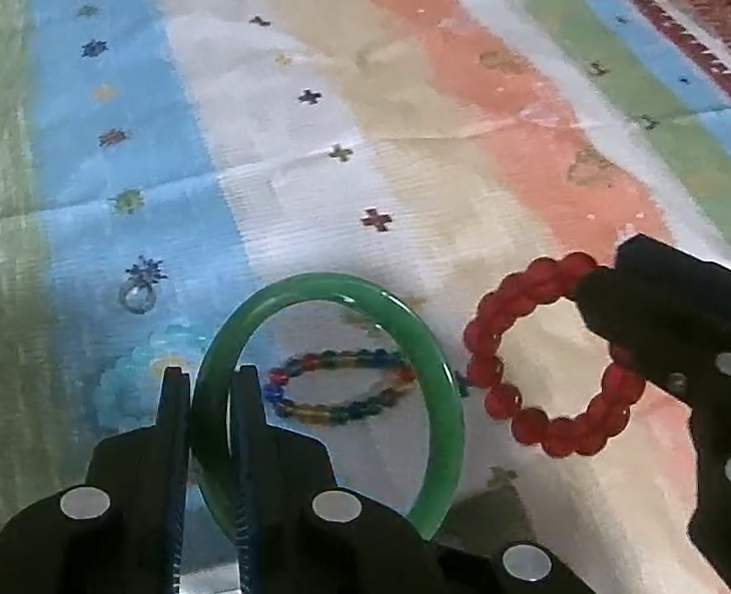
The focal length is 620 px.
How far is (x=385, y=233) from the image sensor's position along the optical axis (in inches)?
14.95

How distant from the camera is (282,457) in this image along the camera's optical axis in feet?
0.312

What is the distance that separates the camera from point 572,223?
42.5cm

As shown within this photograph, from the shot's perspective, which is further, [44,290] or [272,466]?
[44,290]

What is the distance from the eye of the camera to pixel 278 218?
1.213 feet

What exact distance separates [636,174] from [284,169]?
29.7cm

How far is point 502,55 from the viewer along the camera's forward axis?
0.530m

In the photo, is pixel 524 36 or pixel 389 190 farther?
pixel 524 36

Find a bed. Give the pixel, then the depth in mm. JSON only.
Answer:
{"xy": [297, 99], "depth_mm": 435}

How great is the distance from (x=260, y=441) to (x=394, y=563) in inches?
1.32

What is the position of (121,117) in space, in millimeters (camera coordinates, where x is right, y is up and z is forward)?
(-169, 127, 396)

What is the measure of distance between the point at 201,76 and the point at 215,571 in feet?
1.149

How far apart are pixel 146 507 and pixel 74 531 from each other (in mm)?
12

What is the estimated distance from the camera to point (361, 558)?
0.240 feet

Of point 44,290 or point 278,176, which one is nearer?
point 44,290

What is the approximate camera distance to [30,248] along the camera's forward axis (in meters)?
0.323

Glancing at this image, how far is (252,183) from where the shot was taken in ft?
1.254

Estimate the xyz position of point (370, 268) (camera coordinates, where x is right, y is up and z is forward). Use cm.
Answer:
(0.3, 1.6, 36.4)
